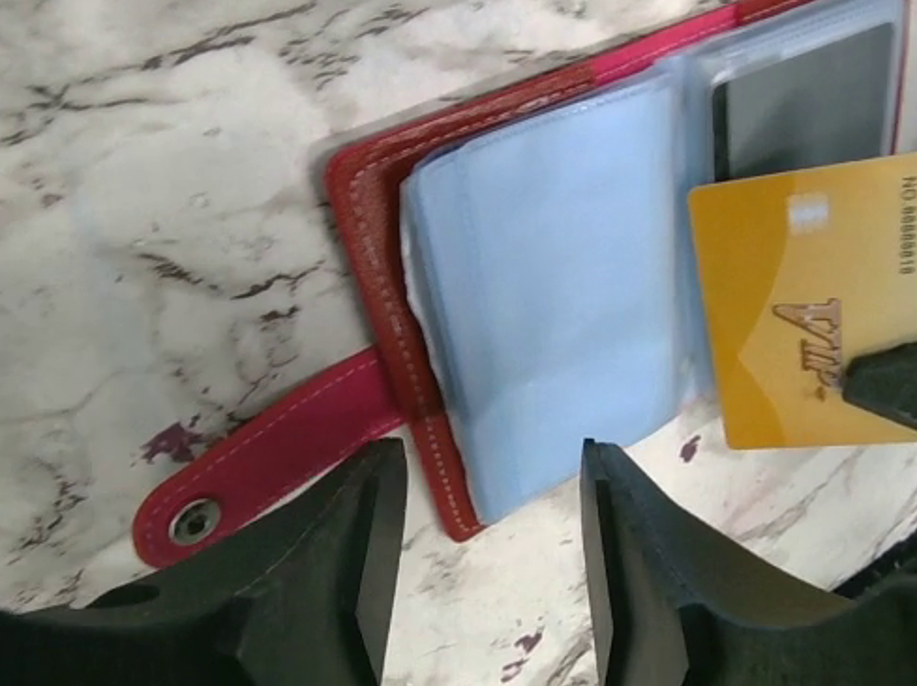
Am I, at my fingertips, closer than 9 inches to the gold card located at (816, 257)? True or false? true
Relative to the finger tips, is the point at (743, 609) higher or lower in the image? lower
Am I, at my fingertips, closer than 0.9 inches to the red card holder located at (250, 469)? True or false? false
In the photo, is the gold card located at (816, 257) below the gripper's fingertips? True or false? false
